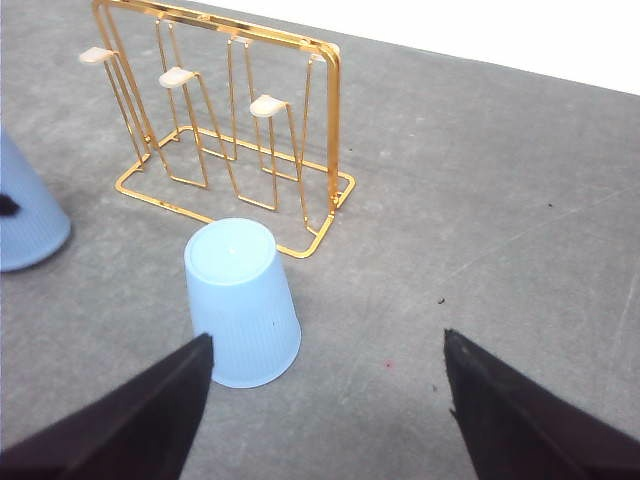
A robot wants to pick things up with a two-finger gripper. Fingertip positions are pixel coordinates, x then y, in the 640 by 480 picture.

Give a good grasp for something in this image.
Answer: [[174, 305], [300, 274]]

